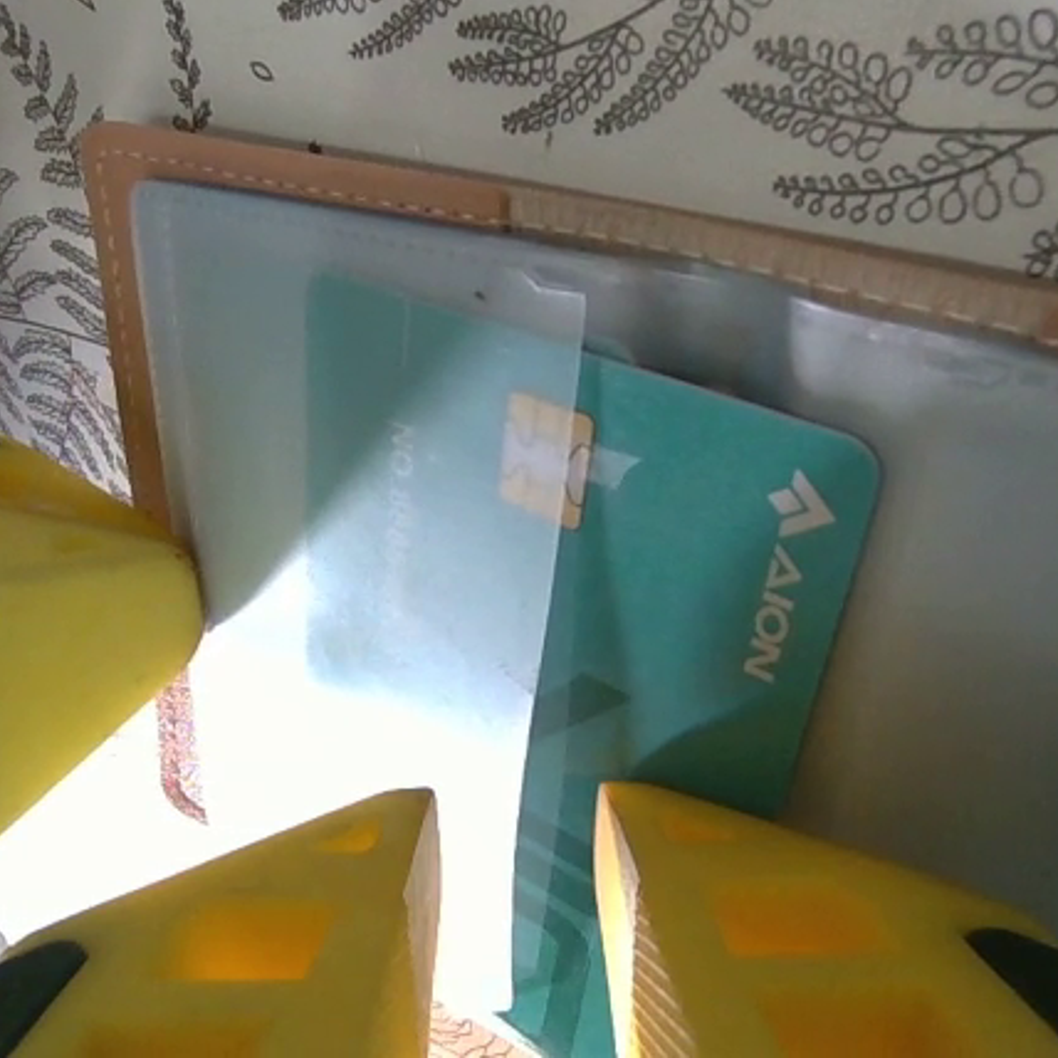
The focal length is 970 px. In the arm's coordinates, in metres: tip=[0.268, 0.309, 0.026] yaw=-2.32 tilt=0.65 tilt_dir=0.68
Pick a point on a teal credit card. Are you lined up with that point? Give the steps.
Teal credit card: pixel (708, 562)
Going straight down, the gripper lands at: (563, 791)
Error right in the image ≈ 0.013 m
Error up in the image ≈ 0.030 m
Image right, in the arm's axes = (cos(yaw), sin(yaw)) = (cos(-2.32), sin(-2.32)) = (-0.681, -0.732)
Image up, in the arm's axes = (-sin(yaw), cos(yaw)) = (0.732, -0.681)
Move = error right × image right + error up × image up = 0.013 × (-0.681, -0.732) + 0.030 × (0.732, -0.681) = (0.013, -0.030) m
Target = tip + move = (0.268, 0.309) + (0.013, -0.030) = (0.281, 0.279) m
Distance to move = √(0.013² + (-0.030)²) = 0.033 m
Lined up (within 0.02 m)? 0.033 ≥ 0.02, so no
